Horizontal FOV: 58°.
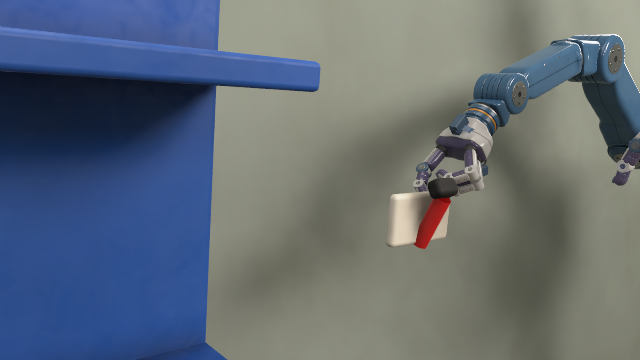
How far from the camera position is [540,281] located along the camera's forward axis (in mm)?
1740

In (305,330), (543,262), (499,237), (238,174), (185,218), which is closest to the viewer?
(185,218)

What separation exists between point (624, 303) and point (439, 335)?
1.13 m

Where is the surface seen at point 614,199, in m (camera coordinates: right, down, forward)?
(1.017, 0.067, 1.975)

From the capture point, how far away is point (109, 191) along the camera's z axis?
0.61 m

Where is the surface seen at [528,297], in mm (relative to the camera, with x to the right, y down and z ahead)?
(623, 351, 1710)

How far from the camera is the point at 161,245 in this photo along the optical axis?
66.2 centimetres

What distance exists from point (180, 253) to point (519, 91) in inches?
24.19

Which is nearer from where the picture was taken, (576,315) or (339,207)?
(339,207)

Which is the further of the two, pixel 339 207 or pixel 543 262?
pixel 543 262

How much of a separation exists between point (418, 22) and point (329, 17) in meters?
0.25

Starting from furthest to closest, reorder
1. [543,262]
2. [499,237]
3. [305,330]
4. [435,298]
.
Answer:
[543,262] > [499,237] > [435,298] > [305,330]

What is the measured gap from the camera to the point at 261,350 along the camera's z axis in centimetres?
109.3

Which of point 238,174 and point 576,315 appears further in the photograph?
point 576,315

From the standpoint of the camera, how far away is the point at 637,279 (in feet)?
7.31

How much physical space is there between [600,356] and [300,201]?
161.5 centimetres

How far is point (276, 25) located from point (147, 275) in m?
0.52

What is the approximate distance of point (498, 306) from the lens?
1610mm

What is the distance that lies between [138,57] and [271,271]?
710 millimetres

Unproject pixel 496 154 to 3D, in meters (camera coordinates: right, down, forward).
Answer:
(0.456, -0.066, 1.480)

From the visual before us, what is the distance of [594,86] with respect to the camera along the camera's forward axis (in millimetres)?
1203

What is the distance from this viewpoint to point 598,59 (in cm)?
110.7

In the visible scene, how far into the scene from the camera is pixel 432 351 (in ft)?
4.74
